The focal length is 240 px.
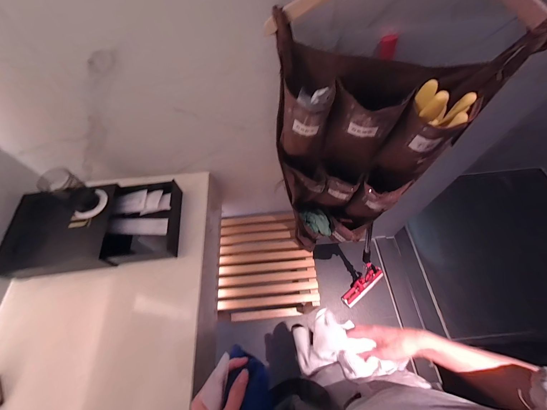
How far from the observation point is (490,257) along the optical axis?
1237 millimetres

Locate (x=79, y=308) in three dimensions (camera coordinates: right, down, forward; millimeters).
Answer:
(-646, 345, 781)

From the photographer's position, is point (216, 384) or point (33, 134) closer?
point (216, 384)

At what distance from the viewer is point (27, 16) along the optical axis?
0.410 metres

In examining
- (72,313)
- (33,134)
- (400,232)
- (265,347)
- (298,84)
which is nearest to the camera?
(298,84)

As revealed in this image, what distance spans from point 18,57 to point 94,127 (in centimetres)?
17.7

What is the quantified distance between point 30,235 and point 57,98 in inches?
16.45

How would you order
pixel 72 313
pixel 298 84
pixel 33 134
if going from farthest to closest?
pixel 72 313, pixel 33 134, pixel 298 84

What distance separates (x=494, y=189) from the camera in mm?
1329

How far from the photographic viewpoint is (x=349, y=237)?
87.8 centimetres

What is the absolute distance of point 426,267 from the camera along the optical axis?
1.375m

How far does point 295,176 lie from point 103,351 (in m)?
0.912

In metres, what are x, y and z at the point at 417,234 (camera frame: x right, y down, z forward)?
(0.890, 0.185, 1.451)

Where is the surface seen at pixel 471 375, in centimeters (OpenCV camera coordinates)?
(30.5, 26.3, 36.2)

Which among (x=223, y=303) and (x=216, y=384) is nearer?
(x=216, y=384)

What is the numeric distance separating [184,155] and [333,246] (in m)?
1.063

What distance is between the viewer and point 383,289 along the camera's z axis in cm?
132.1

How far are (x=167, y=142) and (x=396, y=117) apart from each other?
580mm

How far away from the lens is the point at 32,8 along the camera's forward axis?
0.404m

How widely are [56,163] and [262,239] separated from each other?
0.752m

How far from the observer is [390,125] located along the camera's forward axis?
444 millimetres

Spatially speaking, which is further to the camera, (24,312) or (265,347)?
(265,347)

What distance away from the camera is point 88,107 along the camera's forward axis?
0.561 m
